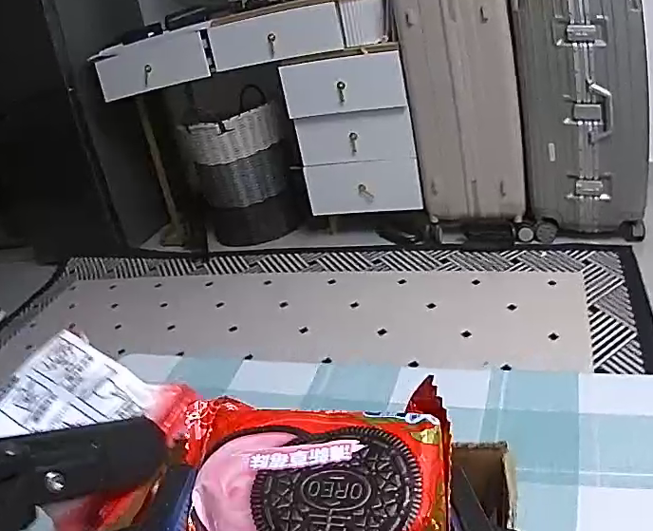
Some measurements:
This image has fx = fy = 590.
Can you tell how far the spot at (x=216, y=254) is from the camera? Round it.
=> 2.13 meters
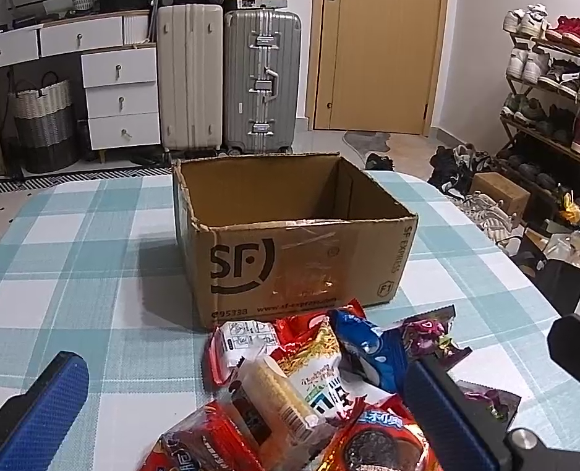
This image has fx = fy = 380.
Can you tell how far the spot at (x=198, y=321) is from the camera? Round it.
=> 0.40 meters
